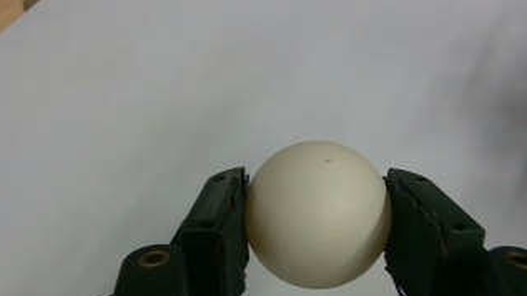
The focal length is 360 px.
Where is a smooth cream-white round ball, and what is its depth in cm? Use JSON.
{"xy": [318, 203], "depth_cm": 8.0}
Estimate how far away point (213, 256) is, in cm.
7.5
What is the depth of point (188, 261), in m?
0.075
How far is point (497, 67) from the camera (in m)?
0.293
